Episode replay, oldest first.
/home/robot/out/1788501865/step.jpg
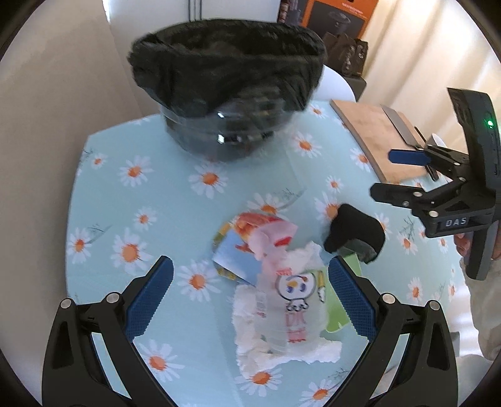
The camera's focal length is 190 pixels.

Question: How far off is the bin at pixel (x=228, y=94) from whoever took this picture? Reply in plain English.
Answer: 155 millimeters.

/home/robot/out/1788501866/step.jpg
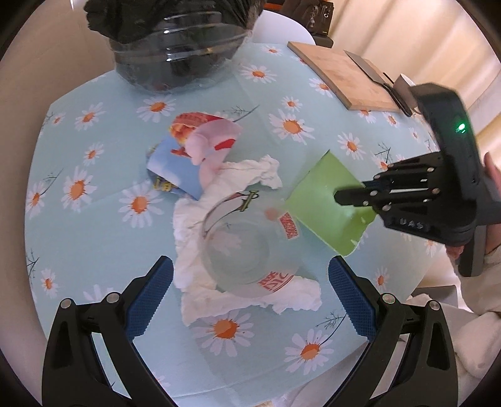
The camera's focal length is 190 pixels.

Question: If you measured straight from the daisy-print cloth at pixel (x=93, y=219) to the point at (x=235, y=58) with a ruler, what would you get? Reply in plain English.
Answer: Best guess: 360 millimeters.

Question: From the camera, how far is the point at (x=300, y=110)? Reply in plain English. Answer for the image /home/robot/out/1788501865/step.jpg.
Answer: Roughly 209 millimeters from the viewpoint.

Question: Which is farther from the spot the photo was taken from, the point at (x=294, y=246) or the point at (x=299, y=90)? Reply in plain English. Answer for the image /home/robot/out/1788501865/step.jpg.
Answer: The point at (x=294, y=246) is the more distant one.

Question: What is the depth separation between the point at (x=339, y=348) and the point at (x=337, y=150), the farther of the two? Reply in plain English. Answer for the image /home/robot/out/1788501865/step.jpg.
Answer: That's about 166 millimeters.

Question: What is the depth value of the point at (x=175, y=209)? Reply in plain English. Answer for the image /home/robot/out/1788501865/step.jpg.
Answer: I'd say 256 millimeters.

